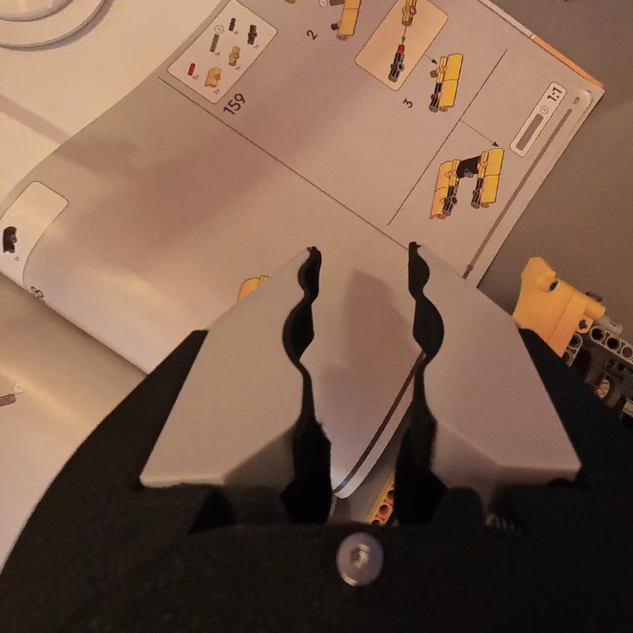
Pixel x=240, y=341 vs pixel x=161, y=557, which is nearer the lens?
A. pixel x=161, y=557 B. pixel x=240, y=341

A

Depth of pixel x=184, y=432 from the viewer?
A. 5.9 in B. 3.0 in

B

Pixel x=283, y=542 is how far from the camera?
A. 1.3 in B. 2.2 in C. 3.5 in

B

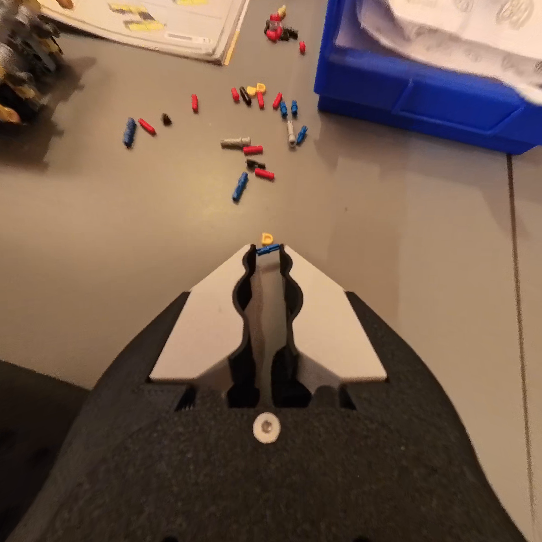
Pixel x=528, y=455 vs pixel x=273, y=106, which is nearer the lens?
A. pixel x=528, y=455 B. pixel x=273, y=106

A

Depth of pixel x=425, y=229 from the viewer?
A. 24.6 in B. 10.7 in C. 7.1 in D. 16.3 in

C

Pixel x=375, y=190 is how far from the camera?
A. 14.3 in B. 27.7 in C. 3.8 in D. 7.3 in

D

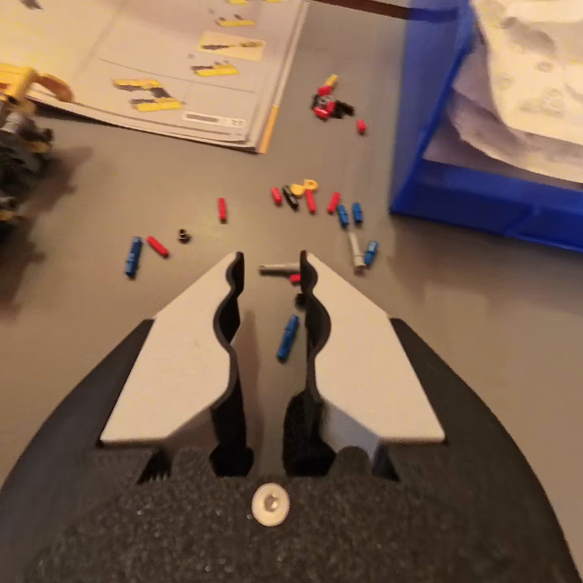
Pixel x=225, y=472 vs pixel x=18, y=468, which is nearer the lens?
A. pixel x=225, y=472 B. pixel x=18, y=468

B

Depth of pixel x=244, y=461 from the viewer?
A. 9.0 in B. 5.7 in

B

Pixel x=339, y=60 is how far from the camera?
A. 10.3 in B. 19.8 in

A

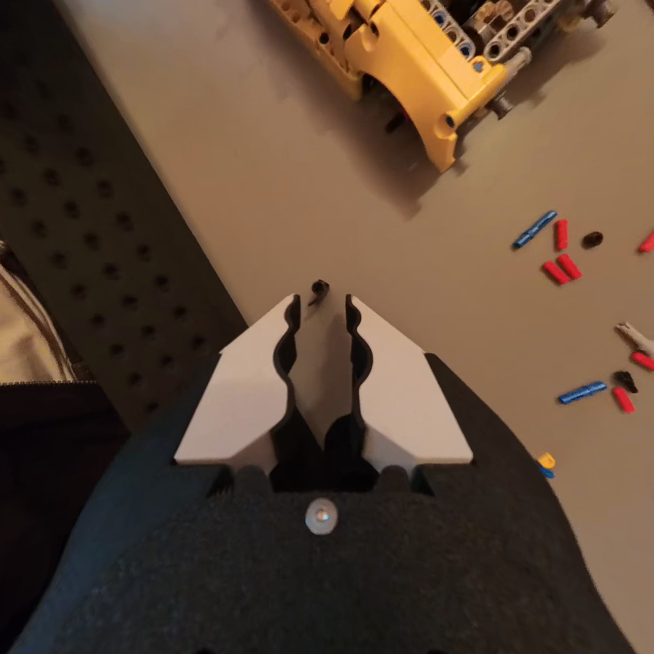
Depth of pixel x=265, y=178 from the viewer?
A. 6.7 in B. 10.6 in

A

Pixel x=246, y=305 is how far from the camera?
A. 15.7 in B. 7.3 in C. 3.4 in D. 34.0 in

B

